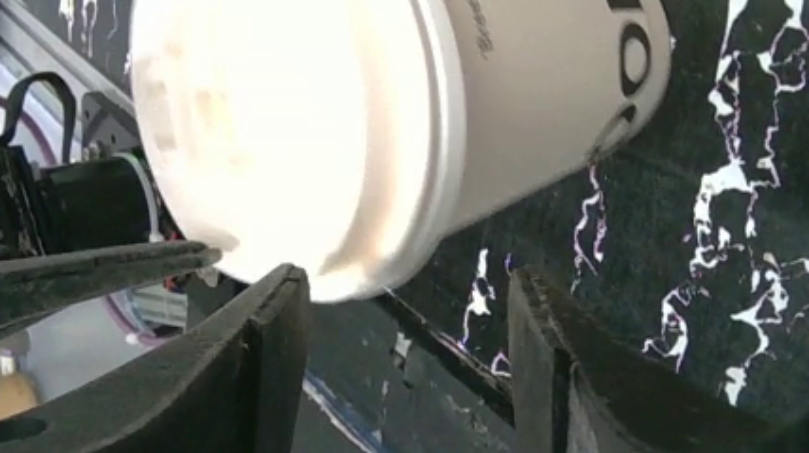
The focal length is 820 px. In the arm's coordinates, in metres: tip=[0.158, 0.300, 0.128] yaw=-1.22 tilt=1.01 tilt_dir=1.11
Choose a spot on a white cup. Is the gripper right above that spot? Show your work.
White cup: pixel (401, 59)
Spot straight below the gripper: (720, 190)
Gap right in the picture ≈ -0.001 m
Gap up in the picture ≈ 0.040 m
Picture right, in the arm's axes = (cos(yaw), sin(yaw)) = (cos(-1.22), sin(-1.22)) = (0.344, -0.939)
Picture up, in the arm's axes = (-sin(yaw), cos(yaw)) = (0.939, 0.344)
Move = gap right * picture right + gap up * picture up = -0.001 * (0.344, -0.939) + 0.040 * (0.939, 0.344) = (0.037, 0.015) m
Target = tip + move = (0.158, 0.300) + (0.037, 0.015) = (0.195, 0.315) m
Distance to move = sqrt(0.037^2 + 0.015^2) = 0.040 m
Lined up (within 0.02 m)? 0.040 >= 0.02, so no
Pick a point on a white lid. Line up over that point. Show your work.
White lid: pixel (295, 65)
Spot straight below the gripper: (720, 190)
Gap right in the picture ≈ -0.020 m
Gap up in the picture ≈ 0.038 m
Picture right, in the arm's axes = (cos(yaw), sin(yaw)) = (cos(-1.22), sin(-1.22)) = (0.344, -0.939)
Picture up, in the arm's axes = (-sin(yaw), cos(yaw)) = (0.939, 0.344)
Move = gap right * picture right + gap up * picture up = -0.020 * (0.344, -0.939) + 0.038 * (0.939, 0.344) = (0.029, 0.032) m
Target = tip + move = (0.158, 0.300) + (0.029, 0.032) = (0.187, 0.332) m
Distance to move = sqrt(0.029^2 + 0.032^2) = 0.043 m
Lined up before the move (within 0.02 m)? 0.043 >= 0.02, so no
